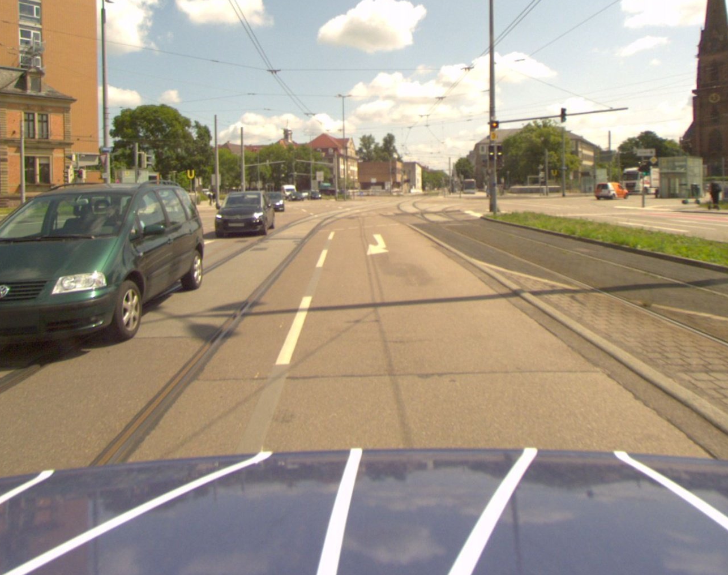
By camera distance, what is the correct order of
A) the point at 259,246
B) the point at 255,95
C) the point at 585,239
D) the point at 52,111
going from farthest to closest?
the point at 52,111
the point at 255,95
the point at 259,246
the point at 585,239

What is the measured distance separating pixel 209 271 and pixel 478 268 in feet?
18.5

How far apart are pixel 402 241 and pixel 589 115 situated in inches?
771

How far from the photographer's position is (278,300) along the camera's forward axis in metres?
8.16

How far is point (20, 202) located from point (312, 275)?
4798 centimetres

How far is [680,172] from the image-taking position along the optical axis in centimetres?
5182

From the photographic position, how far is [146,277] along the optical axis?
614 cm

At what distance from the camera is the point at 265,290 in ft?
29.9

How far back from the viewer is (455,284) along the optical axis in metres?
9.26

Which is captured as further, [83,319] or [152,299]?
[152,299]

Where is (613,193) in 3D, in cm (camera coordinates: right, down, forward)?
(2573, -976, 5255)

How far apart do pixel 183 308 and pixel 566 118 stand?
90.8 feet

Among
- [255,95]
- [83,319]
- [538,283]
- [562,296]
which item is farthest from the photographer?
[255,95]

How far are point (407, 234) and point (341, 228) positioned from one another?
3.96m

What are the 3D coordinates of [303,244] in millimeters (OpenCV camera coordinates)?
(-1869, -1372, 16012)

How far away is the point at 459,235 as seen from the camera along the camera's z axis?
18.4 meters

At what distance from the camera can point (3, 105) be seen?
43977 millimetres

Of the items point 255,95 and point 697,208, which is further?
point 697,208

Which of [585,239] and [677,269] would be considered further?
[585,239]

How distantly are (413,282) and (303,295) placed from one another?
222cm

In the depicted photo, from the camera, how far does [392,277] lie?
1025cm

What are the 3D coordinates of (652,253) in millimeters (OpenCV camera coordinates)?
(6323, -796, 11422)

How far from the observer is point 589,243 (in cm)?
1382
